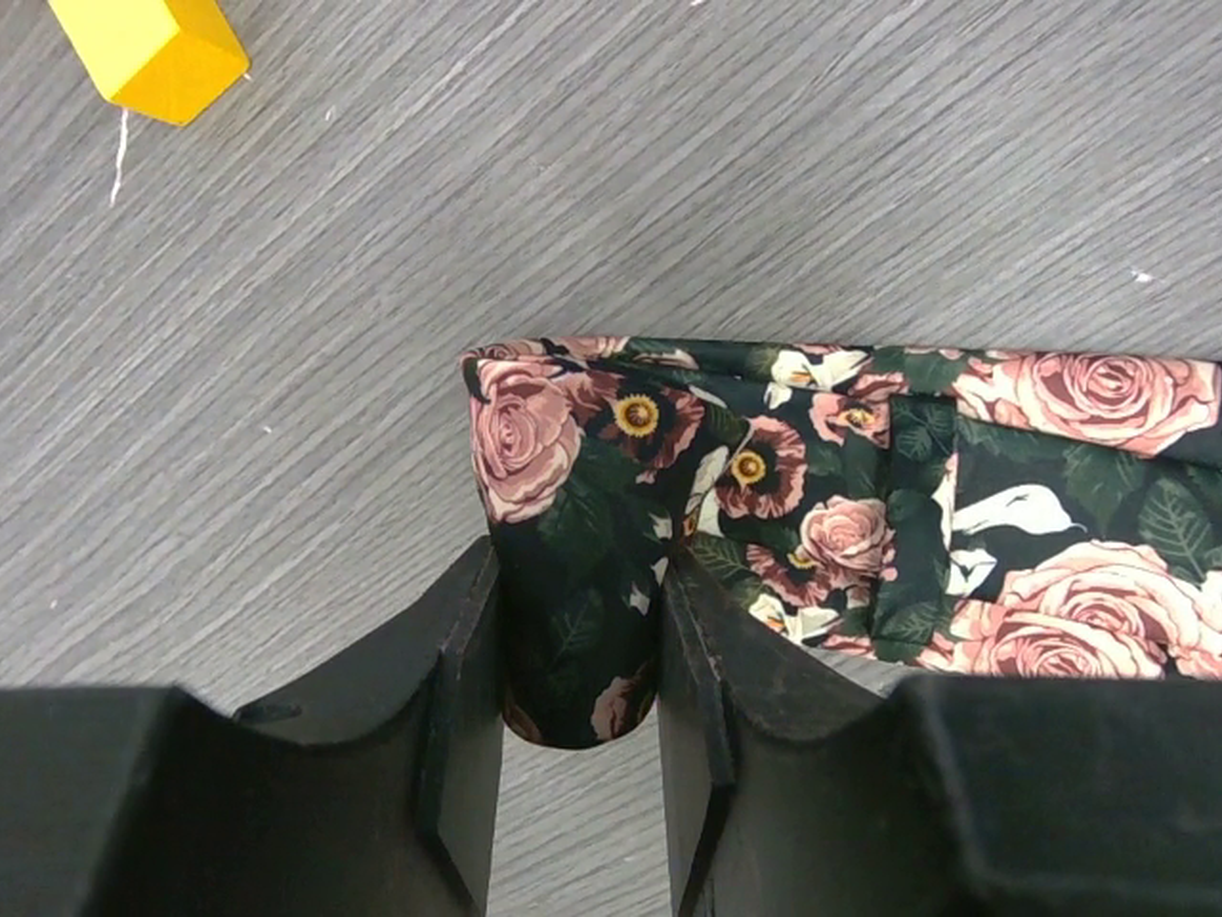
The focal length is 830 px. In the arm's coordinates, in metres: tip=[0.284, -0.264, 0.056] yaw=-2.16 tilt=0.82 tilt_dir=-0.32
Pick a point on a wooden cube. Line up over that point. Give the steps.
Wooden cube: pixel (155, 46)
Where the gripper would land: (574, 561)
Gap right in the image ≈ -0.097 m
Gap up in the image ≈ 0.104 m
Image right, in the arm's axes = (cos(yaw), sin(yaw)) = (cos(-2.16), sin(-2.16)) = (-0.556, -0.831)
Image up, in the arm's axes = (-sin(yaw), cos(yaw)) = (0.831, -0.556)
Move = gap right * image right + gap up * image up = -0.097 * (-0.556, -0.831) + 0.104 * (0.831, -0.556) = (0.140, 0.023) m
New position = tip + move = (0.284, -0.264) + (0.140, 0.023) = (0.424, -0.241) m
Length of the move = sqrt(0.140^2 + 0.023^2) = 0.142 m
Lined up to begin with (within 0.02 m)? 0.142 >= 0.02, so no
